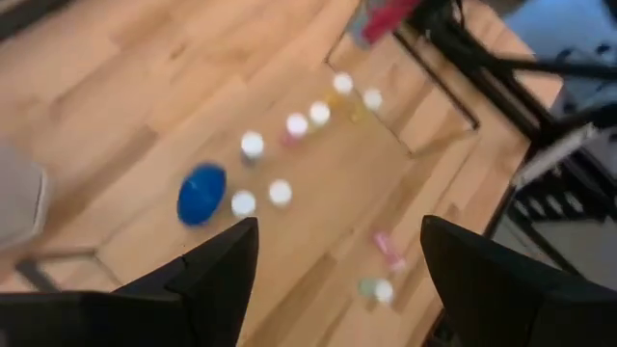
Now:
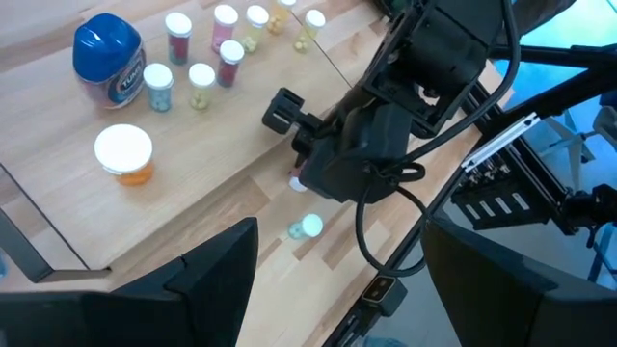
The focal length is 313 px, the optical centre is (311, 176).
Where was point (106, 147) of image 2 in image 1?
hidden
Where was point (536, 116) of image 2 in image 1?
[593, 126]
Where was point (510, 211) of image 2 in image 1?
[561, 209]
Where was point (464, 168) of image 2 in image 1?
[514, 186]
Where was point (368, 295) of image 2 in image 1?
[437, 334]
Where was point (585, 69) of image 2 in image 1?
out of view
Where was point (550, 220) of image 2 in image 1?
[608, 216]
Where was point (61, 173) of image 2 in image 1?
hidden
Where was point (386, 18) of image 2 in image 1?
[422, 38]
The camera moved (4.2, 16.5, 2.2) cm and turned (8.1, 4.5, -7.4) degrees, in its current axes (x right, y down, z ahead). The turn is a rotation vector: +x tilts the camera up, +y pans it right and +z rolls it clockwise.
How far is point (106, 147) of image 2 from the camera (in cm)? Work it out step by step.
Same point in image 1: hidden, so can't triangulate
Depth by eye ~ 27.0 cm
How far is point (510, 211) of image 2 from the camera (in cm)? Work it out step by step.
Same point in image 1: (561, 209)
Lens distortion: small
Corrected for the turn = (561, 209) rotated by (-8.1, -4.5, 7.4) degrees = (521, 281)
Shift in y = 281 - 211 = 70 px
Pixels from centre = 281 - 176 = 105 px
Depth = (focal length * move down - pixels from centre * move ahead) / shift = (313 * 16.5 - 105 * 2.2) / 70 = (5164.5 - 231) / 70 = 4933.5 / 70 = 70.5 cm
